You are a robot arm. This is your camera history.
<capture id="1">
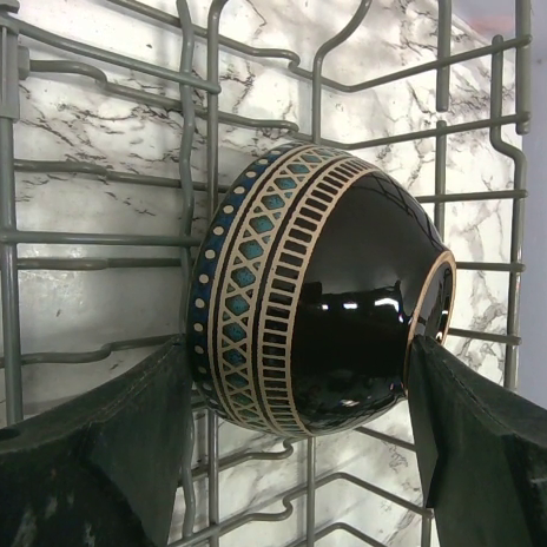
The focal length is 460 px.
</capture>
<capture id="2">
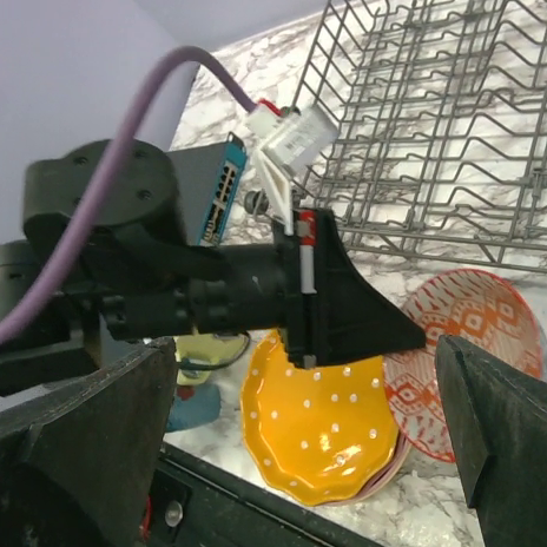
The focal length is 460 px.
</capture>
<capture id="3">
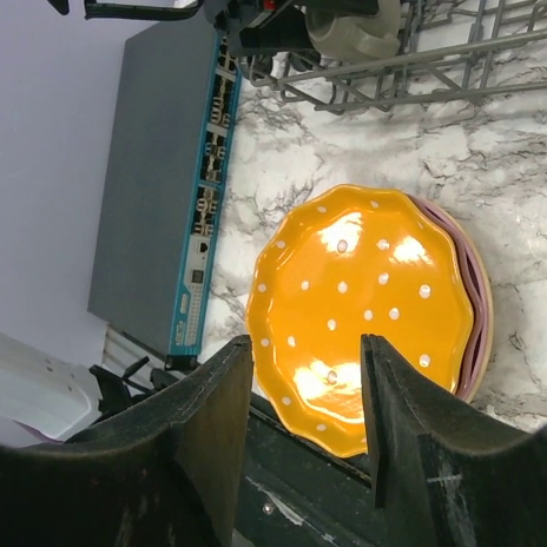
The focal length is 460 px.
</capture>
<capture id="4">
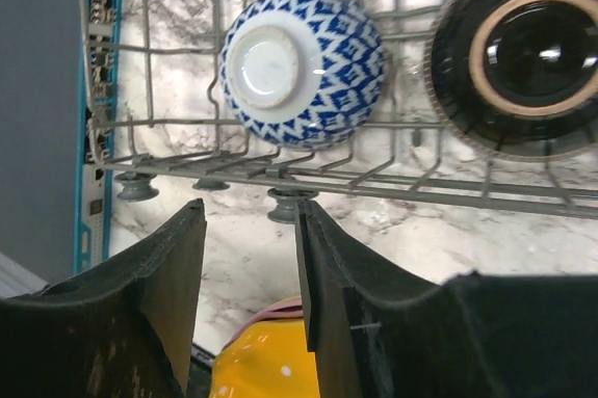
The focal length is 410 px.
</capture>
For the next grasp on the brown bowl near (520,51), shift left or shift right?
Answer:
Right
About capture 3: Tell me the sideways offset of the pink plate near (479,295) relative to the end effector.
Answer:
10.2 cm right
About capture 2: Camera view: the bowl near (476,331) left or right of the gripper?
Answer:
Right
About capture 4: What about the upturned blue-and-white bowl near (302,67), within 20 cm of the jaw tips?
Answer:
Yep
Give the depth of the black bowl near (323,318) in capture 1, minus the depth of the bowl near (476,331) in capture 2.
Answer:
-19.2 cm
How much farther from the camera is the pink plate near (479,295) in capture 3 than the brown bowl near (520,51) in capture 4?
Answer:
11.1 cm
